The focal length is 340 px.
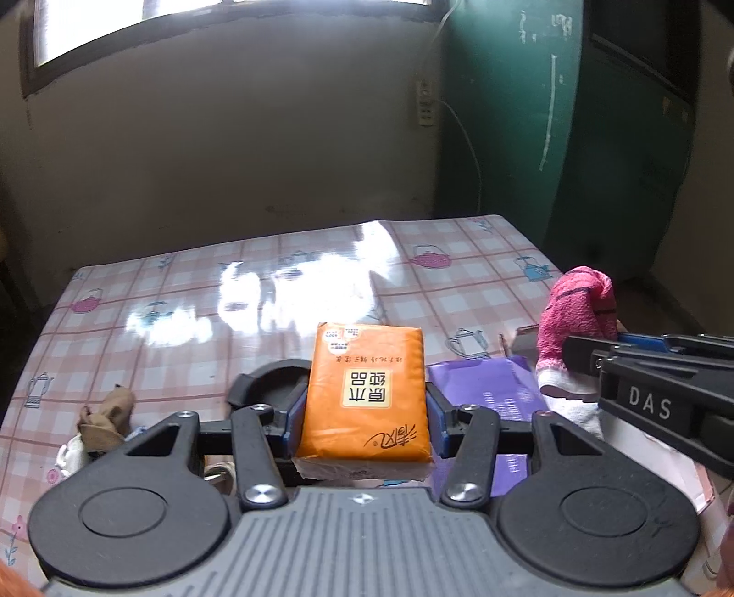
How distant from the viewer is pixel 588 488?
0.167 ft

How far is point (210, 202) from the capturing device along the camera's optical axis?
39.16 inches

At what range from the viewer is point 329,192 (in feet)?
3.682

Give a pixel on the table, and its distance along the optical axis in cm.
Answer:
[193,294], 45.1 cm

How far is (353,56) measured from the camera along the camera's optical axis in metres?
0.834

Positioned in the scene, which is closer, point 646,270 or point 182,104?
point 182,104

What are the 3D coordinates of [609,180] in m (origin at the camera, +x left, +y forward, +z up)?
(-0.643, 0.684, 0.352)

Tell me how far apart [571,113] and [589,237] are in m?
0.382

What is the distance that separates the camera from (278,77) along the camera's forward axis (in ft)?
2.675

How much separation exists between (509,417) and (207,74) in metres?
1.078

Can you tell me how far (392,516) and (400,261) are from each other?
1.562 ft

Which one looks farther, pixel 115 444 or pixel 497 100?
pixel 497 100

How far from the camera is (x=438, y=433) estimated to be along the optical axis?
10.8 centimetres

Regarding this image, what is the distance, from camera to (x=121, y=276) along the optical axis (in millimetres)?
485

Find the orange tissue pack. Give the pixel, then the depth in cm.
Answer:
(365,391), 13.4 cm

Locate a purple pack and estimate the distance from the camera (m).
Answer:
[486, 384], 0.257 m

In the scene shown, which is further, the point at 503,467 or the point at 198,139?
the point at 198,139

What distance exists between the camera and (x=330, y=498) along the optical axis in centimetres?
5.7

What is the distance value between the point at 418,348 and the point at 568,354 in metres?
0.084

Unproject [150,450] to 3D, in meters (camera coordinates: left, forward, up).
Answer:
(0.058, 0.073, -0.037)
